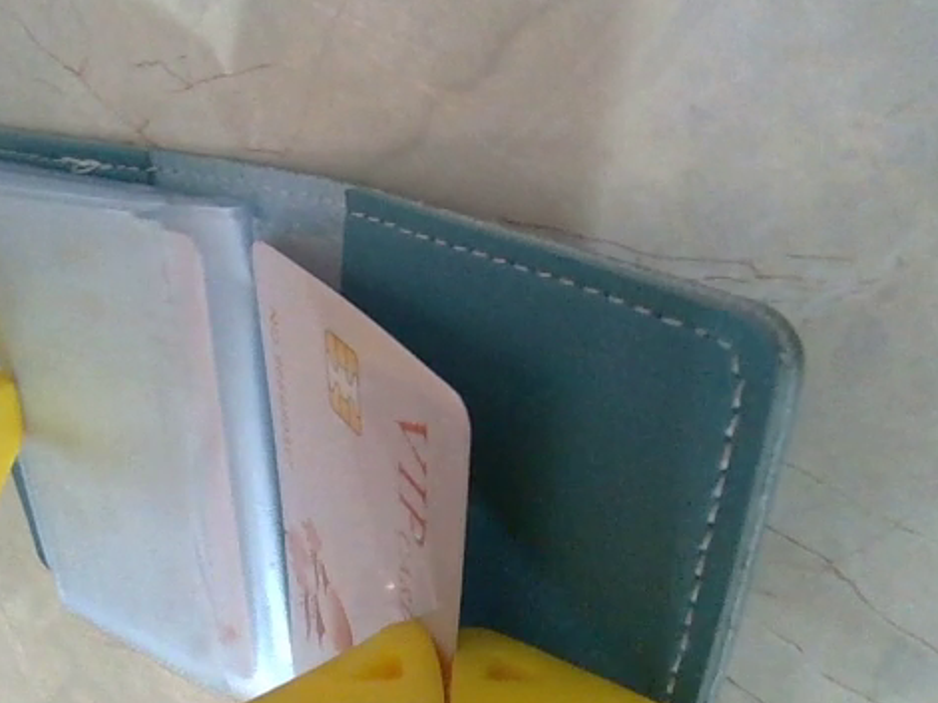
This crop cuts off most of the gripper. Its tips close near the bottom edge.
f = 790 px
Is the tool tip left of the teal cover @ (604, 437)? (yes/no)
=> Yes
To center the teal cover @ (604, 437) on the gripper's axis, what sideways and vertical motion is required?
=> Right by 0.7 in / up by 1.0 in
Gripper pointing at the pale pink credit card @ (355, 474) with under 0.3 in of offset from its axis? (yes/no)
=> No
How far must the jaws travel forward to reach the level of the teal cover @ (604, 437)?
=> 0.5 in
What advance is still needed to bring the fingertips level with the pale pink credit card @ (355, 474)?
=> 0.8 in
